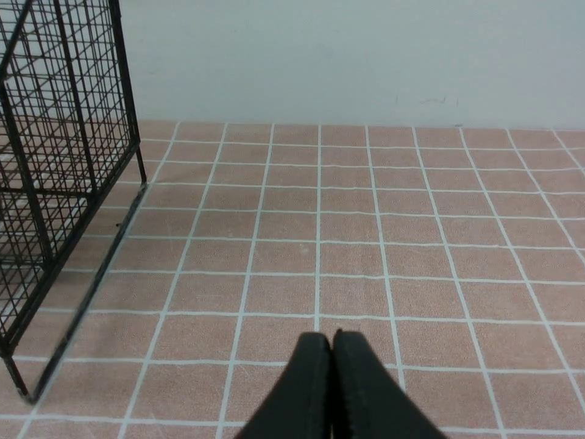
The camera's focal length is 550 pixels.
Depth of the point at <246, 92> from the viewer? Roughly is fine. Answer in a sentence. In this image, the depth of the point at <246, 92> is roughly 55 cm.
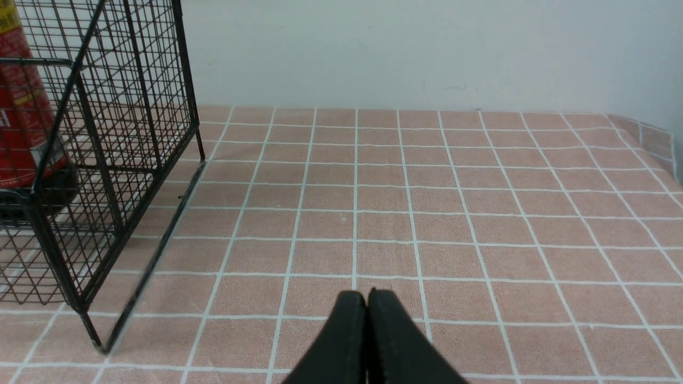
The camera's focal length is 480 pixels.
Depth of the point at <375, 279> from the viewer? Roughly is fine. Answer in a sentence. In this image, the depth of the point at <375, 279> is roughly 33 cm.
